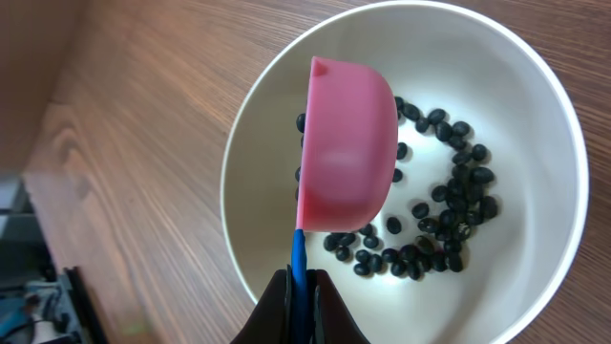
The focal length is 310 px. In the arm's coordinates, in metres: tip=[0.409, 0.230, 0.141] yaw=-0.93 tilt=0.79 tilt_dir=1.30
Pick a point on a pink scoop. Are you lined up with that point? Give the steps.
Pink scoop: at (348, 156)
Going straight down, the gripper lands at: (397, 256)
Offset right in the picture ~ 0.014 m, ignoring height (the point only appears left of the landing spot because of the viewpoint)
Offset up in the picture ~ 0.039 m
Picture right, in the arm's axes = (cos(yaw), sin(yaw)) = (cos(-0.93), sin(-0.93)) = (0.598, -0.802)
Picture up, in the arm's axes = (-sin(yaw), cos(yaw)) = (0.802, 0.598)
Move = offset right * picture right + offset up * picture up = 0.014 * (0.598, -0.802) + 0.039 * (0.802, 0.598) = (0.040, 0.012) m
Target = tip + move = (0.409, 0.230) + (0.040, 0.012) = (0.449, 0.242) m
Length of the move = sqrt(0.040**2 + 0.012**2) = 0.042 m
Lined up (within 0.02 m)? 0.042 >= 0.02, so no
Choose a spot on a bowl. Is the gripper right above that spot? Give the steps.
Bowl: at (456, 65)
Going straight down, the gripper lands at: (397, 256)
Offset right in the picture ~ 0.041 m
Offset up in the picture ~ 0.099 m
Picture right, in the arm's axes = (cos(yaw), sin(yaw)) = (cos(-0.93), sin(-0.93)) = (0.598, -0.802)
Picture up, in the arm's axes = (-sin(yaw), cos(yaw)) = (0.802, 0.598)
Move = offset right * picture right + offset up * picture up = 0.041 * (0.598, -0.802) + 0.099 * (0.802, 0.598) = (0.104, 0.026) m
Target = tip + move = (0.409, 0.230) + (0.104, 0.026) = (0.513, 0.256) m
Length of the move = sqrt(0.104**2 + 0.026**2) = 0.107 m
Lined up (within 0.02 m)? 0.107 >= 0.02, so no
